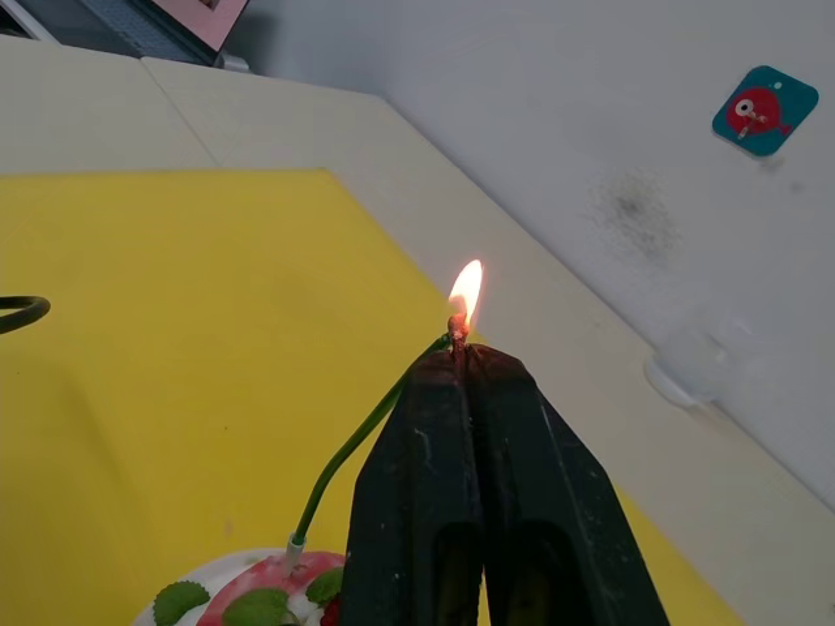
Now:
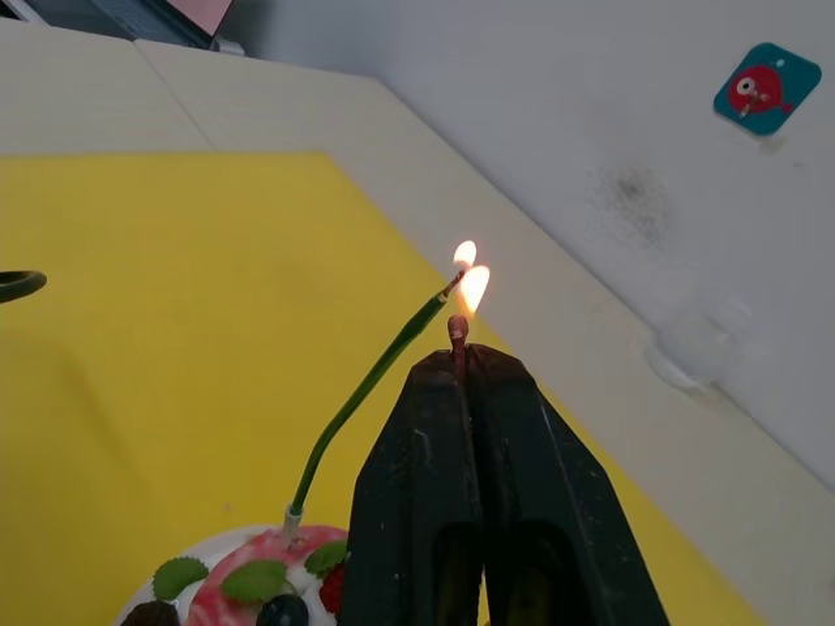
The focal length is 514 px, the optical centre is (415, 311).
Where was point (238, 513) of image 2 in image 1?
[238, 535]
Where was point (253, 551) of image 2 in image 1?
[255, 578]
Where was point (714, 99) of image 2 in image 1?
[712, 120]
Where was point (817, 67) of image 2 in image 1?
[814, 90]
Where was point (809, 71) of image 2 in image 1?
[807, 94]
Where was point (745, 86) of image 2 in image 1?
[744, 108]
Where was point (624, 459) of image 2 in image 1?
[624, 479]
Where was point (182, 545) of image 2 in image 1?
[182, 570]
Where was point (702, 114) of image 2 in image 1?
[700, 134]
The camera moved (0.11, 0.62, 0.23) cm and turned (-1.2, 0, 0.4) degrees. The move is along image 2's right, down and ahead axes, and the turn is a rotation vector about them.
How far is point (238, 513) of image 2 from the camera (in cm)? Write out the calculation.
Same point in image 1: (238, 535)
Lens distortion: small
With the camera's turn undone = (238, 535) rotated by (1.2, 0, -0.4) degrees = (241, 524)
Disparity in y = 524 - 513 = 11 px
Pixels from centre = 524 - 311 = 213 px
Depth = (focal length × move down - pixels from centre × move ahead) / disparity = (514 × 0.62 - 213 × 0.23) / 11 = (318.68 - 48.99) / 11 = 269.69 / 11 = 24.5 cm
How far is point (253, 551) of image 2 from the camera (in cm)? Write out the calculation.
Same point in image 1: (255, 578)
Lens distortion: small
With the camera's turn undone = (255, 578) rotated by (1.2, 0, -0.4) degrees = (259, 566)
Disparity in y = 566 - 551 = 15 px
Pixels from centre = 566 - 311 = 255 px
Depth = (focal length × move down - pixels from centre × move ahead) / disparity = (514 × 0.62 - 255 × 0.23) / 15 = (318.68 - 58.65) / 15 = 260.03 / 15 = 17.3 cm
